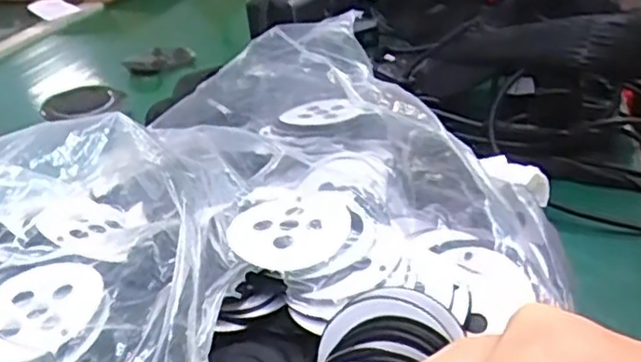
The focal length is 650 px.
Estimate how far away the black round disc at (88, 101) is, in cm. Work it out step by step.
Edges: (39, 109), (125, 94)
Physical span ≈ 10.1 cm
Span in the image = sqrt((125 - 39)^2 + (109 - 94)^2) = 87 px
Distance = focal length * physical span / span in the image = 650 * 10.1 / 87 = 75.5 cm
